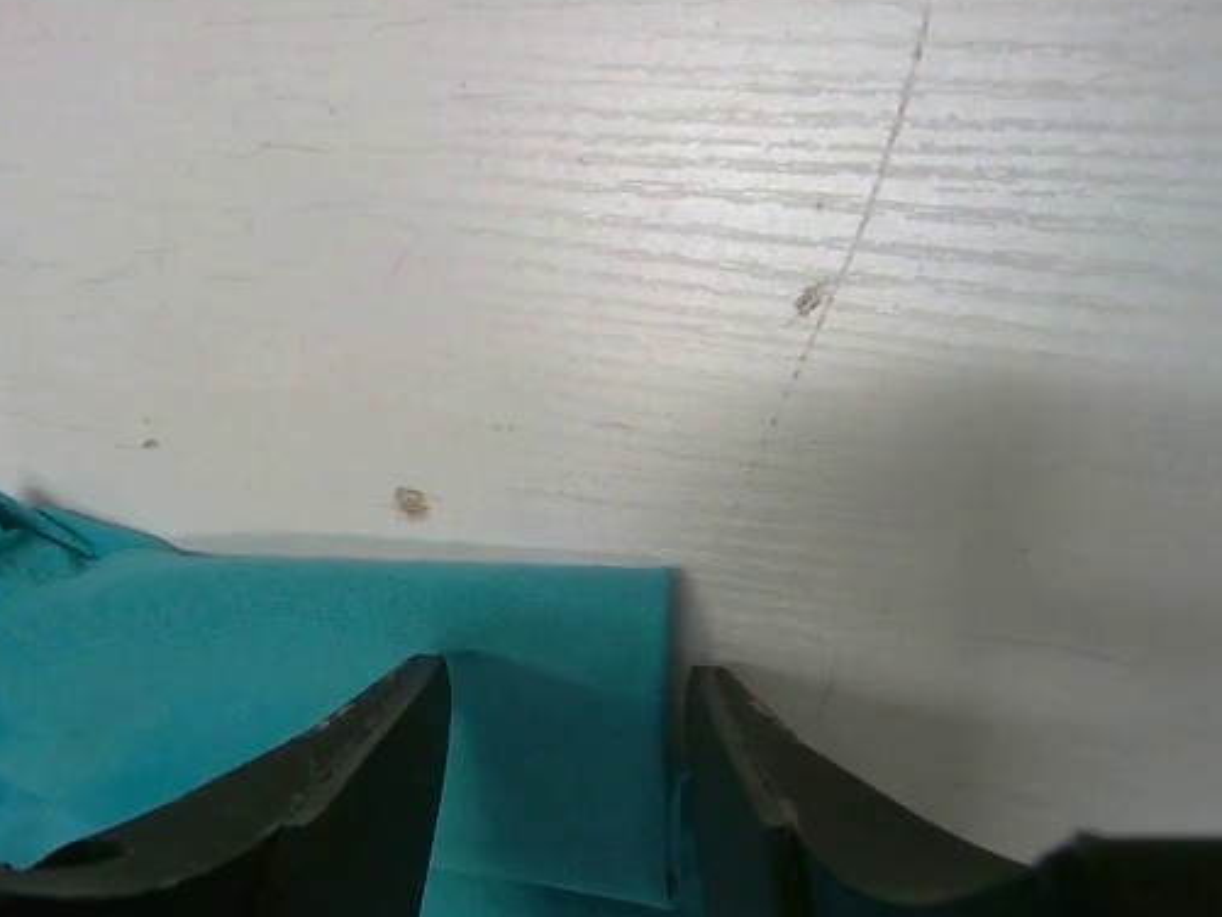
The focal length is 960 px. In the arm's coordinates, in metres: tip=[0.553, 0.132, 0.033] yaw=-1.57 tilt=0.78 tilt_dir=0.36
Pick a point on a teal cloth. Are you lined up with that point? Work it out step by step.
Teal cloth: at (91, 671)
Going straight down, the gripper lands at: (572, 682)
Error right in the image ≈ -0.095 m
Error up in the image ≈ -0.006 m
Image right, in the arm's axes = (cos(yaw), sin(yaw)) = (cos(-1.57), sin(-1.57)) = (0.001, -1.000)
Image up, in the arm's axes = (-sin(yaw), cos(yaw)) = (1.000, 0.001)
Move = error right · image right + error up · image up = -0.095 · (0.001, -1.000) + (-0.006) · (1.000, 0.001) = (-0.006, 0.095) m
Target = tip + move = (0.553, 0.132) + (-0.006, 0.095) = (0.547, 0.227) m
Length of the move = √((-0.006)² + 0.095²) = 0.095 m
Lined up (within 0.02 m)? 0.095 ≥ 0.02, so no
